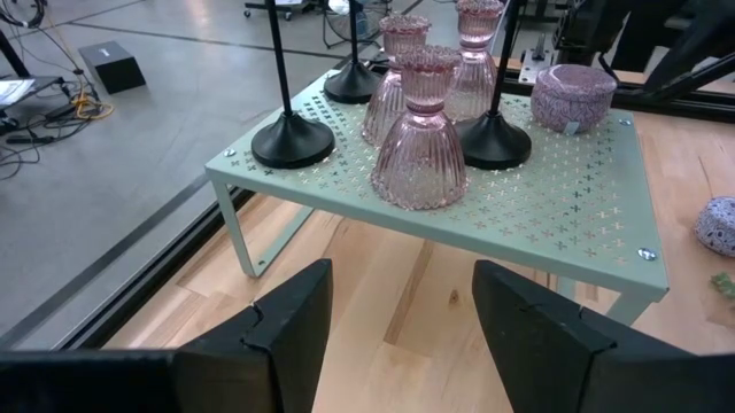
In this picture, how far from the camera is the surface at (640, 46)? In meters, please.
Its depth is about 0.830 m.
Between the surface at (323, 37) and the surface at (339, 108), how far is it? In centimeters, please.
It comes to 359.5 cm.
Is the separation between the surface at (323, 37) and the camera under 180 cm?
nope
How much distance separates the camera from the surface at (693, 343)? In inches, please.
Roughly 12.3 in from the viewpoint.
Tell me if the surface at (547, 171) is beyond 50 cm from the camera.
nope
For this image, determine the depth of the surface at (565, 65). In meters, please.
The depth is 0.326 m.
